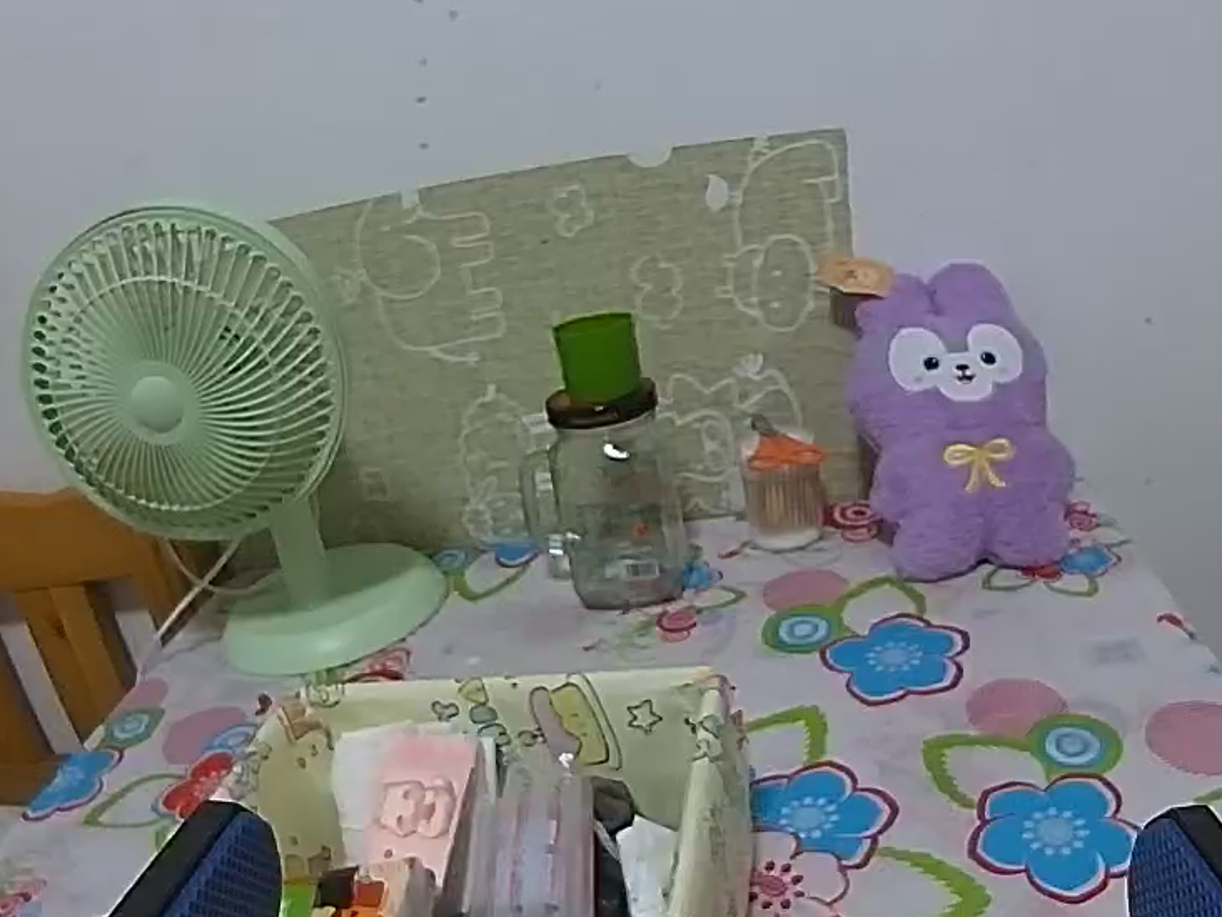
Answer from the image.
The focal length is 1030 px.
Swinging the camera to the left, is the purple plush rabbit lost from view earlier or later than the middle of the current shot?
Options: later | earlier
earlier
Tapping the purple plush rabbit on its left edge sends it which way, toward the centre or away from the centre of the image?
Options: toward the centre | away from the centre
away from the centre
